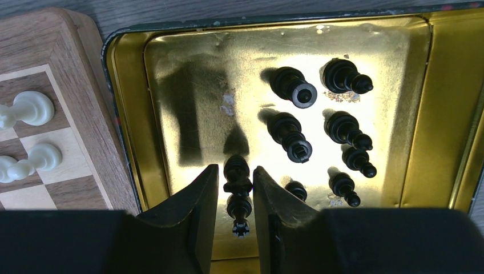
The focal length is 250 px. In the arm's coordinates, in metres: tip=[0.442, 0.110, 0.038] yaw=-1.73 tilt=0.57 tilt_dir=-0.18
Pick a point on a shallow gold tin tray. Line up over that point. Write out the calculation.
Shallow gold tin tray: pixel (194, 95)
Where the gripper would land: (233, 167)
Gap right in the image ≈ -0.024 m
Gap up in the image ≈ 0.043 m
Image right, in the arm's axes = (cos(yaw), sin(yaw)) = (cos(-1.73), sin(-1.73)) = (-0.159, -0.987)
Image up, in the arm's axes = (-sin(yaw), cos(yaw)) = (0.987, -0.159)
Move = gap right · image right + gap up · image up = -0.024 · (-0.159, -0.987) + 0.043 · (0.987, -0.159) = (0.046, 0.017) m
Goal = tip + move = (0.442, 0.110) + (0.046, 0.017) = (0.488, 0.127) m
Distance to move = √(0.046² + 0.017²) = 0.049 m
Lined up before the move (within 0.02 m)? 0.049 ≥ 0.02, so no
